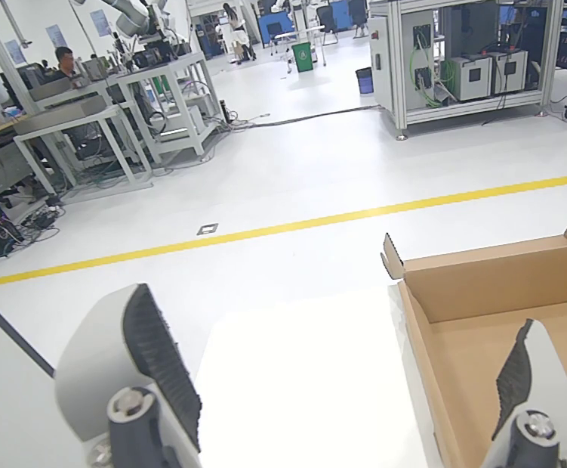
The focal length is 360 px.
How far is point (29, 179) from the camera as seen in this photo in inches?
148.87

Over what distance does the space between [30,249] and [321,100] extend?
331.6 cm

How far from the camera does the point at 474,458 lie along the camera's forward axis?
242 millimetres

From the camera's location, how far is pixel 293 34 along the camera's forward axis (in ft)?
22.053

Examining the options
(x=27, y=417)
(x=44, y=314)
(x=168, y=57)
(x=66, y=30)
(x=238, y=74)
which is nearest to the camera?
(x=27, y=417)

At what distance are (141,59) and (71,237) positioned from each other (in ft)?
5.933

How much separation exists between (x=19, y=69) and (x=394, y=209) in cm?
396.3

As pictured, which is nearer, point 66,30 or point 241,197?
point 241,197

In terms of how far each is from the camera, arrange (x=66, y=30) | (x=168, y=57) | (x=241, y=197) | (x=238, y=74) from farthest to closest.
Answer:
(x=238, y=74) > (x=66, y=30) > (x=168, y=57) > (x=241, y=197)

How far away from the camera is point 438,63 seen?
3066 millimetres

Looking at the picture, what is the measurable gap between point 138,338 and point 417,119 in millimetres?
3175

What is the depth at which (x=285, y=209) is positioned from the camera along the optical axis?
7.833 ft

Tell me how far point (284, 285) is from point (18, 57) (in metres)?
4.550

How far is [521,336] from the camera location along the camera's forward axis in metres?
0.095

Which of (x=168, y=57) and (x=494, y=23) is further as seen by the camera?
(x=168, y=57)

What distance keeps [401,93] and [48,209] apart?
3.055m

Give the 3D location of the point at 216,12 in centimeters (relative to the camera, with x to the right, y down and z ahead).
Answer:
(-105.9, -352.8, 658.7)

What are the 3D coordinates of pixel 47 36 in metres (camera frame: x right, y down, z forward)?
(-2.815, -2.343, 4.983)

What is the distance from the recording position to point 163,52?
3.769 meters

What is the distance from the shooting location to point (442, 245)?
5.434ft

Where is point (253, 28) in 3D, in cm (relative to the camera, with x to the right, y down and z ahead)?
(-48.6, -343.3, 682.0)

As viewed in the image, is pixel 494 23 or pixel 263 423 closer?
pixel 263 423

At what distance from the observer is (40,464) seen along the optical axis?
0.479 m
